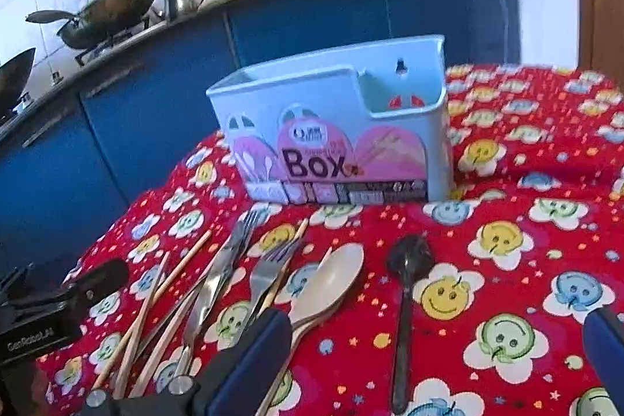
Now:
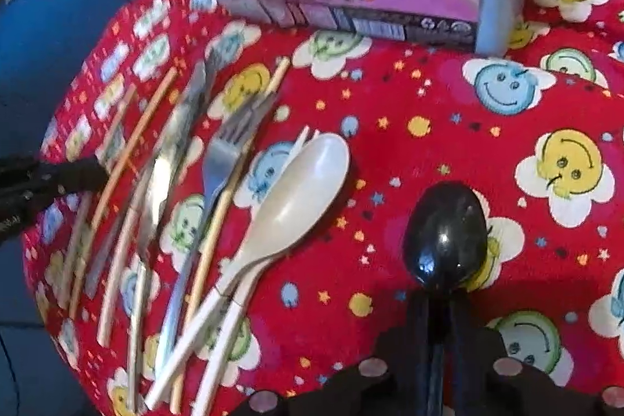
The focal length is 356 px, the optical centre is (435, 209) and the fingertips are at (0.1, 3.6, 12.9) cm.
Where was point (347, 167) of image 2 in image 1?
[362, 262]
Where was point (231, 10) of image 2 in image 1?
[254, 195]
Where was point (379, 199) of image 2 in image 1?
[385, 279]
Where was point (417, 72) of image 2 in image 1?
[396, 215]
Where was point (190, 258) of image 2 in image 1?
[235, 340]
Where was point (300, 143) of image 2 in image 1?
[326, 256]
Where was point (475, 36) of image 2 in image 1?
[426, 190]
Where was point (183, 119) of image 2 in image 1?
[227, 256]
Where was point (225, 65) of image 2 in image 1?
[259, 225]
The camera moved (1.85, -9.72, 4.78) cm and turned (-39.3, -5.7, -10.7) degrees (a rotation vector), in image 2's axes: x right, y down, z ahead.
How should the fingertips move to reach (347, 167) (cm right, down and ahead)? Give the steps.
Same point in image 1: (362, 262)
Lens distortion: small
Corrected for the turn = (362, 262) rotated by (39.3, 5.7, 10.7) degrees = (407, -15)
Disparity in y = -15 − 167 = -182 px
Pixels from centre = -15 − 209 = -224 px
Depth = (focal length × move down − pixels from centre × move ahead) / disparity = (356 × (-9.72) − (-224) × 4.78) / (-182) = (-3460.32 − (-1070.72)) / (-182) = -2389.6 / (-182) = 13.1 cm
Right of the camera = (x − centre x) × depth / focal length = (347 − 435) × 13.1 / 356 = -3.2 cm
Down from the camera = (y − centre y) × depth / focal length = (167 − 209) × 13.1 / 356 = -1.5 cm
From the fingertips = (right, down, depth) − fingertips = (-3.2, -1.5, 13.1) − (0.1, 3.6, 12.9) = (-3.3, -5.1, 0.2) cm
Would the fingertips close on that exact spot? no
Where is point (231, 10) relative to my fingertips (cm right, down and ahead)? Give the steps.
Same point in image 1: (254, 195)
Lens distortion: too large to triangulate
Depth by eye ≈ 17.0 cm
Right of the camera ≈ -12.8 cm
Down from the camera ≈ -12.5 cm
From the fingertips = (right, down, depth) − fingertips = (-12.8, -12.5, 17.0) − (0.1, 3.6, 12.9) = (-12.9, -16.1, 4.1) cm
Would the fingertips close on that exact spot? no
